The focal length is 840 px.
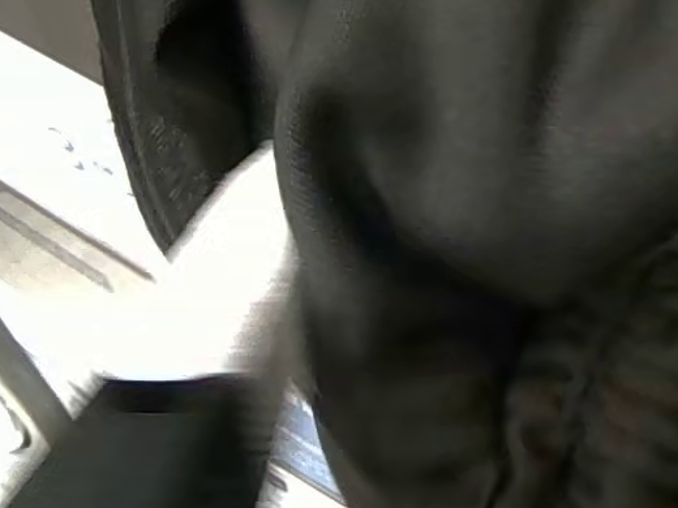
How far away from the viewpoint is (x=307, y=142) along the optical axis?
80mm

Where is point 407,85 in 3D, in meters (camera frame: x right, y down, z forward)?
(0.006, -0.015, 0.075)

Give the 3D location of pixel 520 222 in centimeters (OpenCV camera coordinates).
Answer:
(1.7, -0.3, 7.7)

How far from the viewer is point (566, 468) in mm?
88

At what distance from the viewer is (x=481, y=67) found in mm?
72

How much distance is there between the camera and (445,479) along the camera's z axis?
92mm

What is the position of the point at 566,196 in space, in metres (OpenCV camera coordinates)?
(0.021, -0.005, 0.075)

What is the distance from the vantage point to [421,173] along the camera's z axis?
78 mm

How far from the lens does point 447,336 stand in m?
0.087

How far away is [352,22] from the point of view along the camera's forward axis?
0.075 meters

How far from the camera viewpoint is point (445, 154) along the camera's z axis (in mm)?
76

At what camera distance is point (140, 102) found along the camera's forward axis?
11.2 centimetres
